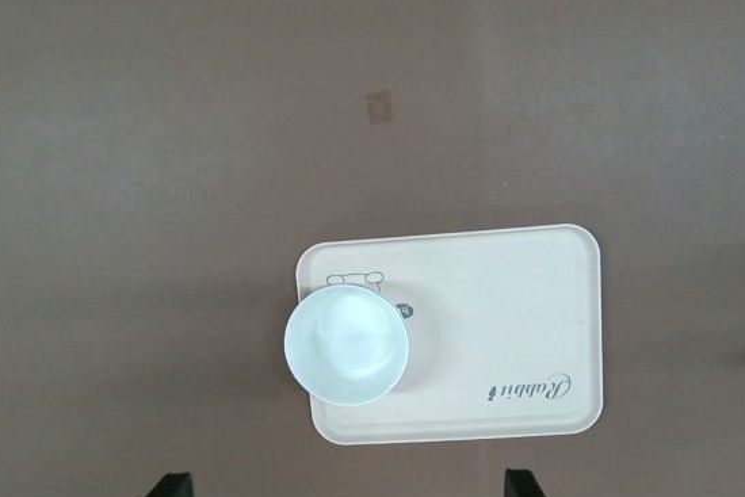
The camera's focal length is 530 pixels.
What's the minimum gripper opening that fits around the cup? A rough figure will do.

120 mm

